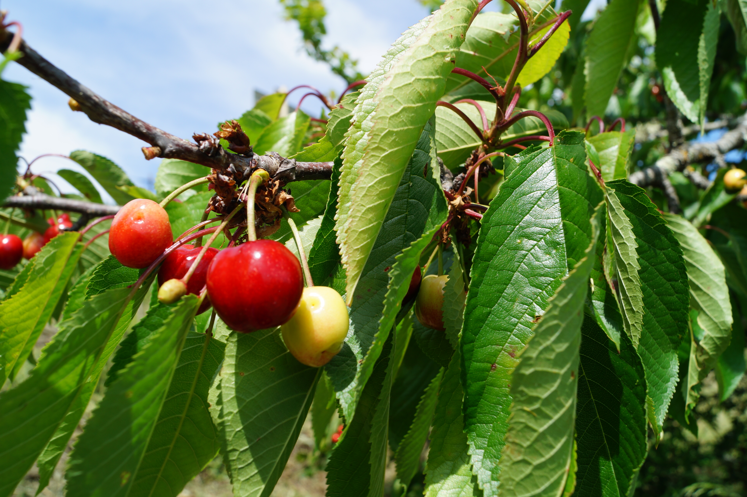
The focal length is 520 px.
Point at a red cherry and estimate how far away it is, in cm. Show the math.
Location: (255, 285)
Edges: (210, 298), (300, 271)
Span in pixels = sqrt((300 - 210)^2 + (298 - 271)^2) = 94 px
Physical span ≈ 2.2 cm
Distance = focal length * physical span / span in pixels = 520 * 2.2 / 94 = 12.2 cm
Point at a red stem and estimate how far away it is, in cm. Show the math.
Location: (166, 255)
Edges: (128, 287), (214, 218)
Span in pixels = sqrt((214 - 128)^2 + (287 - 218)^2) = 110 px
Physical span ≈ 3.0 cm
Distance = focal length * physical span / span in pixels = 520 * 3.0 / 110 = 14.2 cm
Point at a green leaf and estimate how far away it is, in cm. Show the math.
Location: (518, 281)
Edges: (485, 493), (563, 131)
Span in pixels = sqrt((563 - 485)^2 + (493 - 131)^2) = 370 px
Physical span ≈ 9.3 cm
Distance = focal length * physical span / span in pixels = 520 * 9.3 / 370 = 13.1 cm
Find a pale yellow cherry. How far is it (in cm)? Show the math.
Location: (317, 326)
Edges: (305, 363), (329, 288)
Span in pixels = sqrt((329 - 305)^2 + (363 - 288)^2) = 79 px
Physical span ≈ 1.9 cm
Distance = focal length * physical span / span in pixels = 520 * 1.9 / 79 = 12.5 cm
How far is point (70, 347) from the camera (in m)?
0.12
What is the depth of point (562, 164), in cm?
14.2
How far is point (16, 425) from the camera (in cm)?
11.2
